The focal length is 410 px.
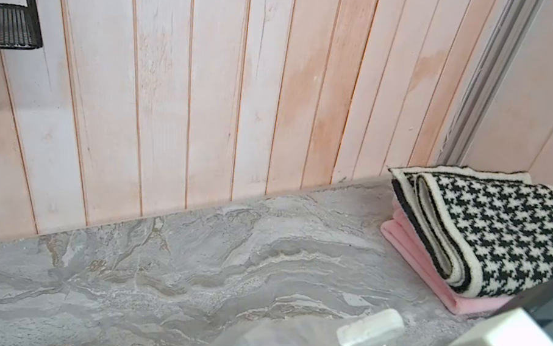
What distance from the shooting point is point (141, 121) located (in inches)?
20.45

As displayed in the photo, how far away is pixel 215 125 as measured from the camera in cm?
57.4

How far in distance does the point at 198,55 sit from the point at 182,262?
0.784ft

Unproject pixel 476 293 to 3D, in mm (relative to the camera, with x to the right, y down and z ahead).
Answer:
(226, 131, 474)

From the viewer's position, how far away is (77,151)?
1.620 ft

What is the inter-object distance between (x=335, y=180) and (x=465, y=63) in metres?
0.292

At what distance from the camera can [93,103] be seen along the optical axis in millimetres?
481

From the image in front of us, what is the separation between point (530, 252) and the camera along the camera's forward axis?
0.519m

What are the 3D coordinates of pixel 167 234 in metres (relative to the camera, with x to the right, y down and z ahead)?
(-0.145, 0.077, 0.529)

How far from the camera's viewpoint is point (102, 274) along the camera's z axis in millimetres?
452

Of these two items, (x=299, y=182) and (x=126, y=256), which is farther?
(x=299, y=182)

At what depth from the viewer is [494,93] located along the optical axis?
2.605ft

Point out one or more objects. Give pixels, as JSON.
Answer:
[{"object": "small white zip slider", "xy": [372, 330]}]

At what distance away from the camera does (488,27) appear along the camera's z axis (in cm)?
75.6

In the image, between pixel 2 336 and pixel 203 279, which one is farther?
pixel 203 279

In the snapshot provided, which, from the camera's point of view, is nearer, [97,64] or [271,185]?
[97,64]

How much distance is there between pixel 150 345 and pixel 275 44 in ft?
1.264

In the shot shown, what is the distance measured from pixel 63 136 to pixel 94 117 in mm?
43
